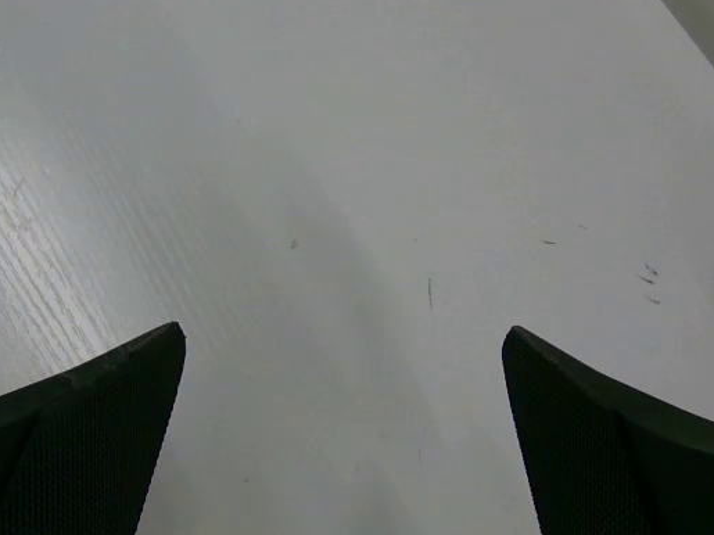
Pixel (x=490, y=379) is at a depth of 0.258 meters.
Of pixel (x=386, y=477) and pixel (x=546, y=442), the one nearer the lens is pixel (x=546, y=442).
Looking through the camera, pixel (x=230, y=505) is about 0.193 meters away.
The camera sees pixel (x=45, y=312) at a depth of 0.193 meters.
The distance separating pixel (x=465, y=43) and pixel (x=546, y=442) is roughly 0.298 meters.
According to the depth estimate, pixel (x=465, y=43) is 0.348 meters from the camera.
